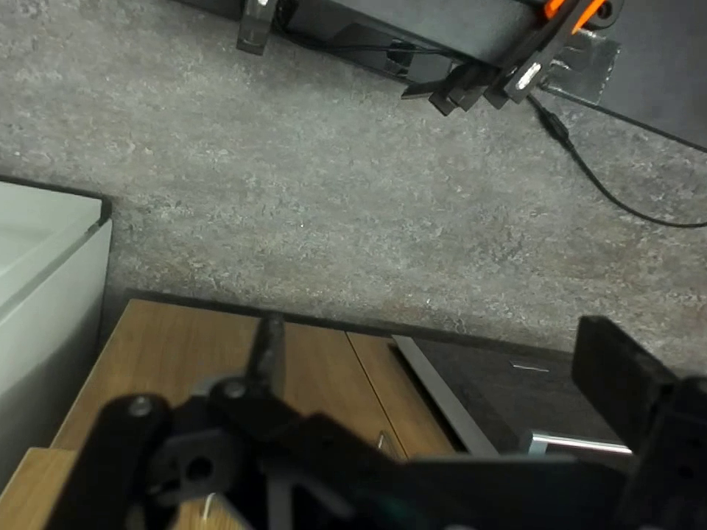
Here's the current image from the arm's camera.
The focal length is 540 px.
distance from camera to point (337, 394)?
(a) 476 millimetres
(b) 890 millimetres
(b)
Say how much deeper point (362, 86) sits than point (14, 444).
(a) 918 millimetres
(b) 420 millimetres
(b)
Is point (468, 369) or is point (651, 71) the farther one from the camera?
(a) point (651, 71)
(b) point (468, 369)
(b)
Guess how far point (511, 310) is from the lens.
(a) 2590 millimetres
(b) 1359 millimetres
(b)
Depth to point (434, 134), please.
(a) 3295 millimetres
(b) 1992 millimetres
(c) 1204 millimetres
(c)
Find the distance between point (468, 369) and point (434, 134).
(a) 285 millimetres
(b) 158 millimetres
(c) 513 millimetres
(c)
